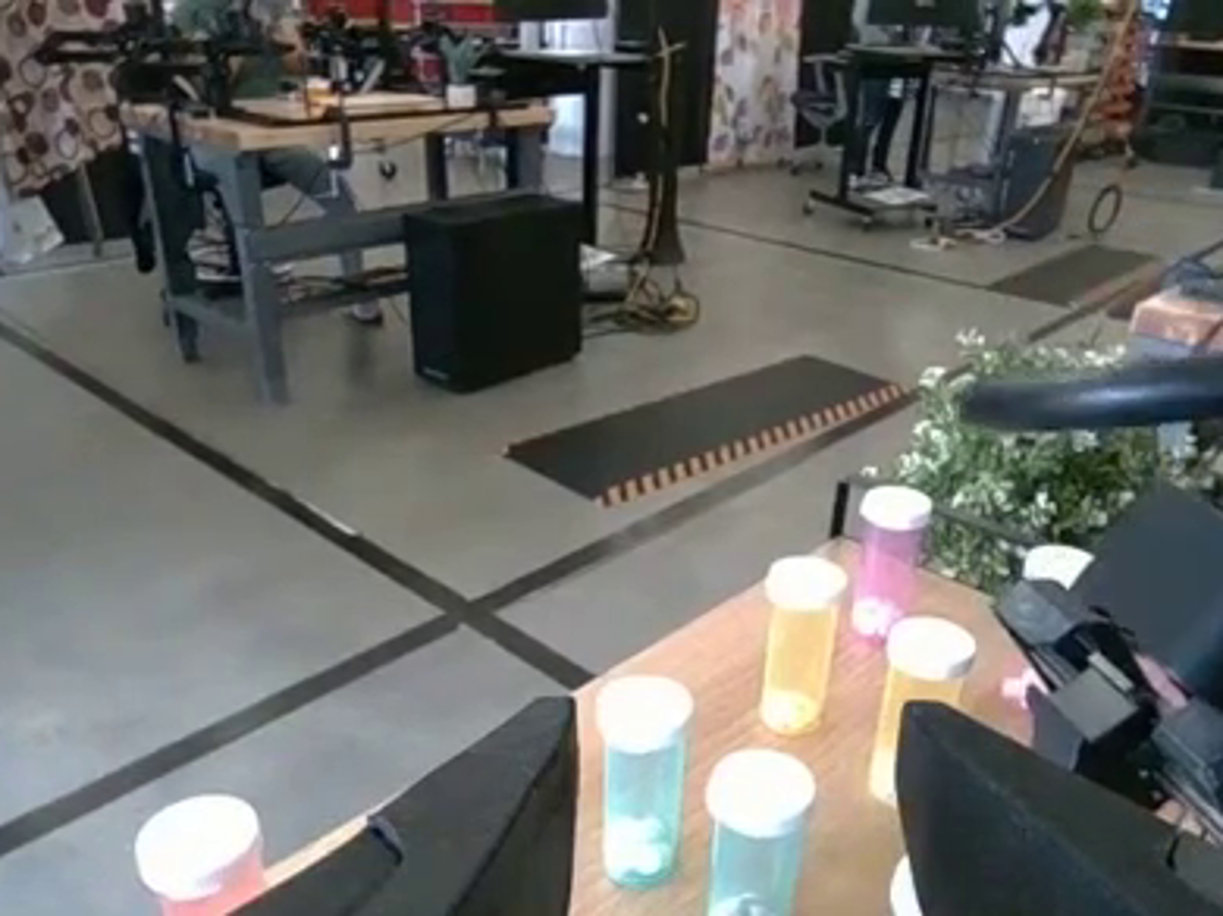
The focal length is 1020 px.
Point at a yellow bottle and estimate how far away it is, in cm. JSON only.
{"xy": [807, 581], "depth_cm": 34.7}
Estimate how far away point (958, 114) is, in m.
5.457
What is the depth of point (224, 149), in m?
2.926
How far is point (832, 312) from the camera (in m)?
4.204
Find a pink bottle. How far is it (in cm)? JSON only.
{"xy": [892, 503], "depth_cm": 40.5}
